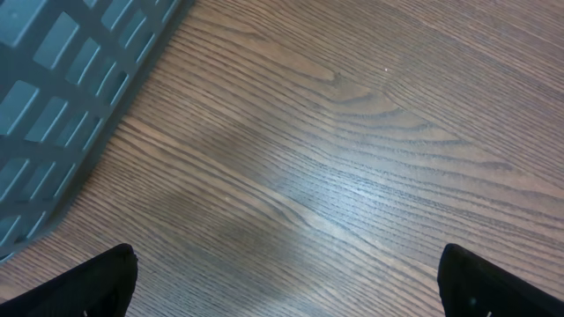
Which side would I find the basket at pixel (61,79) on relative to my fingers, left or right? My answer: left.
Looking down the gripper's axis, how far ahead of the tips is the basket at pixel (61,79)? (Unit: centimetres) 8 centimetres from the fingertips.
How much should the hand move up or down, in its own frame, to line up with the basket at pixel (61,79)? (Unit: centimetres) It's 5 centimetres up in the gripper's frame.
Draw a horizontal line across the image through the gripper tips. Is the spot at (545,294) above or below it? The spot at (545,294) appears below the gripper tips in the image.
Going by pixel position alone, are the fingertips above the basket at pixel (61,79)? No.
